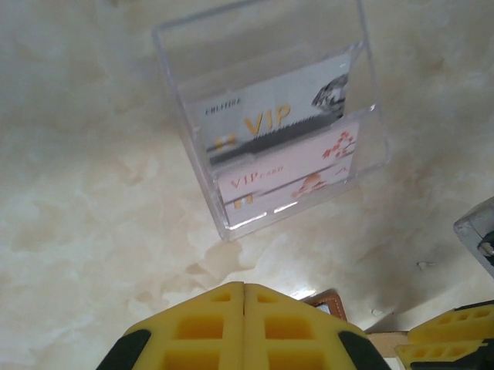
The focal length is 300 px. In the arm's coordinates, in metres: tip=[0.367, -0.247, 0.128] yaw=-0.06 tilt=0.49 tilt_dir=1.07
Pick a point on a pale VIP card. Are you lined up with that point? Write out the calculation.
Pale VIP card: at (272, 184)
Where the gripper would land: (206, 236)
Gap right in the picture ≈ 0.034 m
Gap up in the picture ≈ 0.035 m
Picture right, in the arm's axes = (cos(yaw), sin(yaw)) = (cos(-0.06), sin(-0.06)) = (0.998, -0.060)
Picture up, in the arm's axes = (-sin(yaw), cos(yaw)) = (0.060, 0.998)
Move = gap right × picture right + gap up × picture up = 0.034 × (0.998, -0.060) + 0.035 × (0.060, 0.998) = (0.036, 0.033) m
Target = tip + move = (0.367, -0.247) + (0.036, 0.033) = (0.403, -0.214) m
Length of the move = √(0.036² + 0.033²) = 0.049 m
Lined up (within 0.02 m)? 0.049 ≥ 0.02, so no
